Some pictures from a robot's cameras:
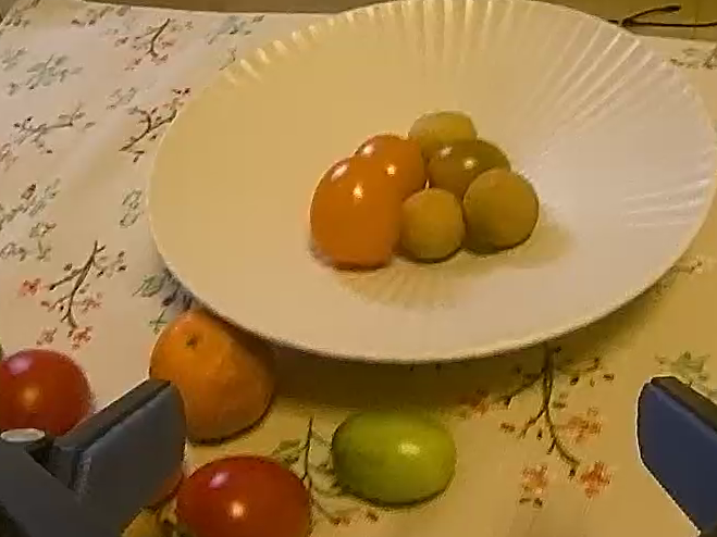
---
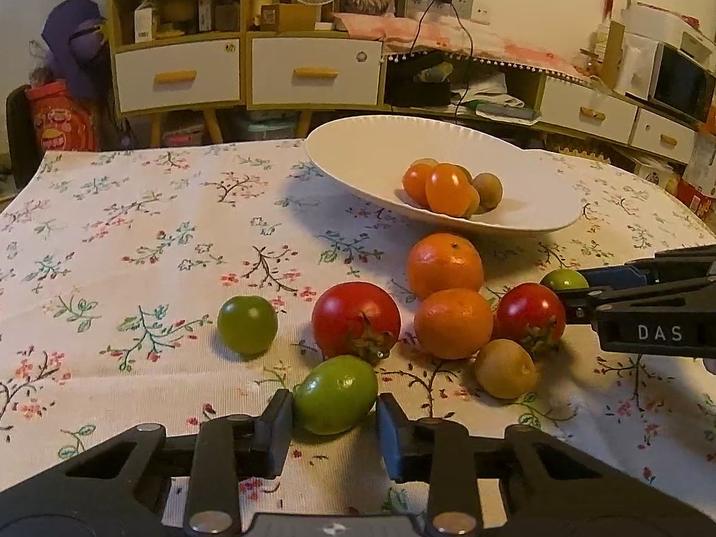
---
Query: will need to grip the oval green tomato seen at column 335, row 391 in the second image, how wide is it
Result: For the oval green tomato seen at column 335, row 391 in the second image, the width is 3.5 cm.
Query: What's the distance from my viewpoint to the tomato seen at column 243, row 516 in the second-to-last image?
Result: The z-distance from the camera to the tomato seen at column 243, row 516 in the second-to-last image is 20.2 cm.
